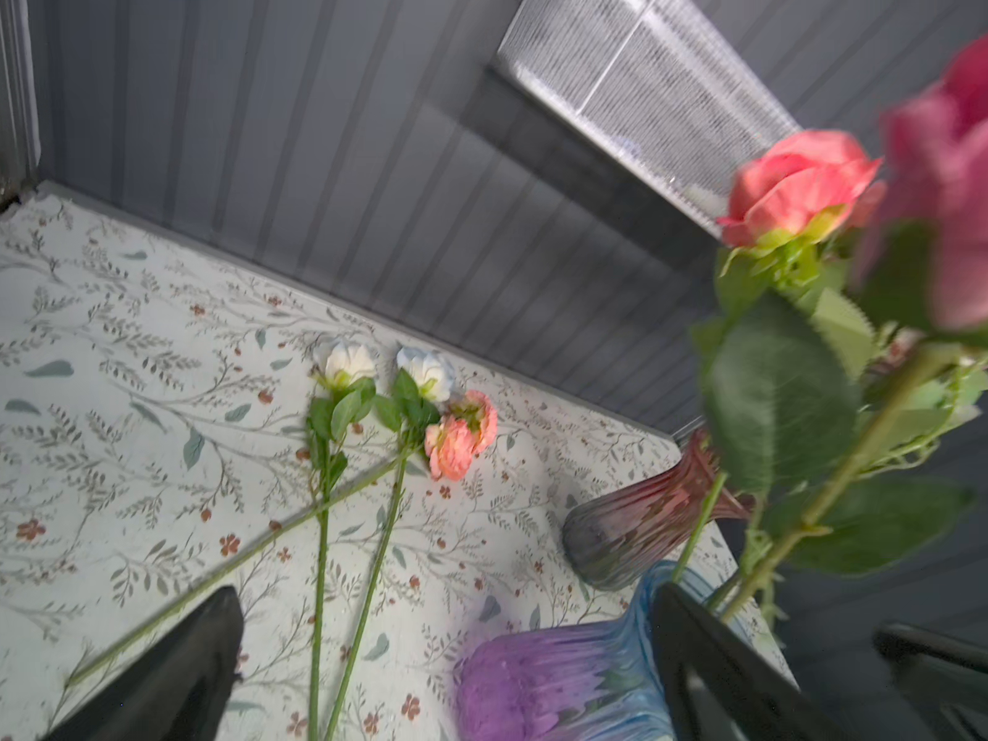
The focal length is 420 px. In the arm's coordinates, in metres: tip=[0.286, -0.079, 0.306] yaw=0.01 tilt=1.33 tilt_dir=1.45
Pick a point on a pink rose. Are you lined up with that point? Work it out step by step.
Pink rose: pixel (809, 178)
Going straight down, the gripper lands: below the image
Offset right in the image ≈ 0.173 m
Offset up in the image ≈ 0.206 m
Image right, in the arm's axes = (cos(yaw), sin(yaw)) = (cos(0.01), sin(0.01)) = (1.000, 0.010)
Image up, in the arm's axes = (-sin(yaw), cos(yaw)) = (-0.010, 1.000)
Move = offset right × image right + offset up × image up = 0.173 × (1.000, 0.010) + 0.206 × (-0.010, 1.000) = (0.171, 0.208) m
Target = tip + move = (0.286, -0.079) + (0.171, 0.208) = (0.457, 0.129) m
Length of the move = √(0.171² + 0.208²) = 0.269 m
Lined up (within 0.02 m)? 0.269 ≥ 0.02, so no
